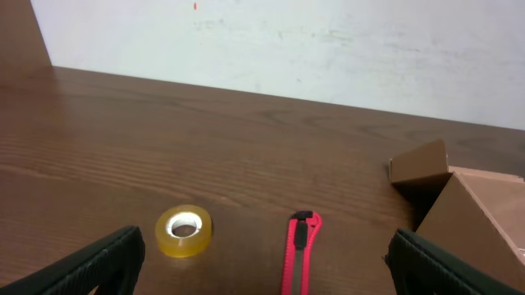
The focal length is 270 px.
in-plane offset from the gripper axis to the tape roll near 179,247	3.2 in to the left, 5.0 in down
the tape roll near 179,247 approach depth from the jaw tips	4.7 in
